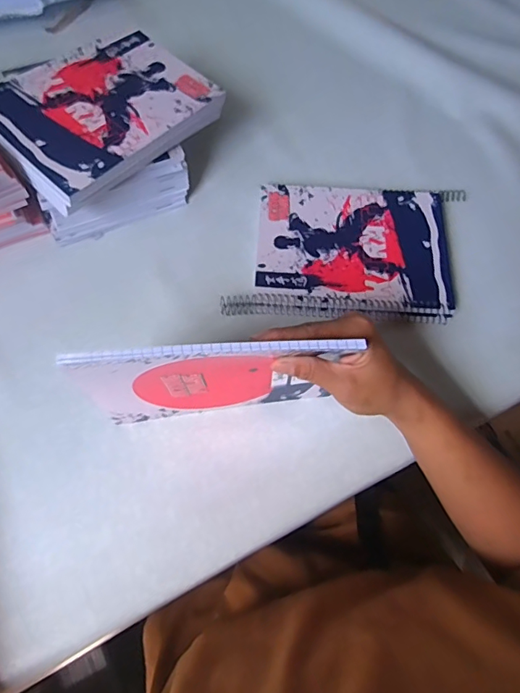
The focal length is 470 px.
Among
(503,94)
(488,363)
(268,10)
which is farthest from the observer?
(268,10)

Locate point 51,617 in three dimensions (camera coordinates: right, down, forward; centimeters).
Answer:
(-16.0, 20.8, 35.8)

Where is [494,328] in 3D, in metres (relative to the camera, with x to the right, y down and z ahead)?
(0.236, -0.018, 0.469)

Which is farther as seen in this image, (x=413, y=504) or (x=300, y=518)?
(x=413, y=504)

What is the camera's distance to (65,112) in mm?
451

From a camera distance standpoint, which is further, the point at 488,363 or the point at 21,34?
the point at 21,34

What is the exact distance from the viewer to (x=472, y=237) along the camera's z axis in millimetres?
512

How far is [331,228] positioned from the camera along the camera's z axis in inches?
19.38

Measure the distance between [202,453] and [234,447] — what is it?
1.15 inches

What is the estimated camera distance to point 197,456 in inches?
16.18

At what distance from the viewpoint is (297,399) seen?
0.433 metres

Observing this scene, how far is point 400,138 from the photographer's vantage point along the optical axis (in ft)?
1.819

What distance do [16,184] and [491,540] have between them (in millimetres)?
514

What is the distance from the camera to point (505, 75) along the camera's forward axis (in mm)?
615

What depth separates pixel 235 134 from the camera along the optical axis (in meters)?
0.558

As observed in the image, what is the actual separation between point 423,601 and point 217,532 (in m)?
0.163

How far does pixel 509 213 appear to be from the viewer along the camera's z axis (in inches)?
20.81

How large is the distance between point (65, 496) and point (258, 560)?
0.629ft

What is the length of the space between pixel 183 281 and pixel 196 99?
183mm

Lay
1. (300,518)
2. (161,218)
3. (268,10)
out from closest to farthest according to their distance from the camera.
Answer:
1. (300,518)
2. (161,218)
3. (268,10)

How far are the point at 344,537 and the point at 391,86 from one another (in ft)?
1.745

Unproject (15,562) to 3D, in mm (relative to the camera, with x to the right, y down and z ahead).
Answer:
(-196, 174, 374)

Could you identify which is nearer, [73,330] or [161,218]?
[73,330]
